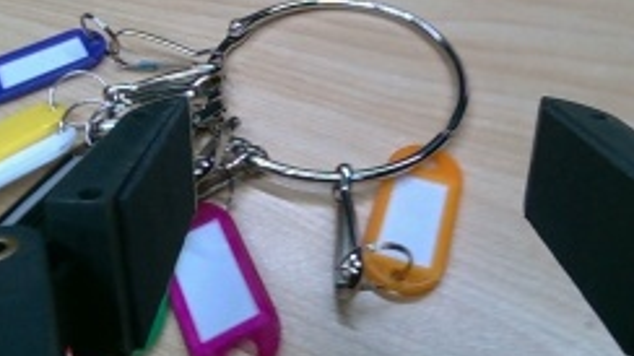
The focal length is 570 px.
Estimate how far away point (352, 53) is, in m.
0.199
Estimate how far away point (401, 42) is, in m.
0.204
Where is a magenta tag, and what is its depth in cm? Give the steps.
Location: (222, 305)
Edges: (177, 316), (259, 277)
Apparent size = sqrt((259 - 177)**2 + (316 - 277)**2) = 91 px
Physical size ~ 2.1 cm
Depth = focal length * physical size / apparent size = 570 * 2.1 / 91 = 13.2 cm
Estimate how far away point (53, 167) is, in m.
0.162
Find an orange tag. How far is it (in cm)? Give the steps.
Location: (414, 214)
Edges: (371, 213), (453, 229)
Apparent size = sqrt((453 - 371)**2 + (229 - 213)**2) = 84 px
Physical size ~ 2.2 cm
Depth = focal length * physical size / apparent size = 570 * 2.2 / 84 = 14.9 cm
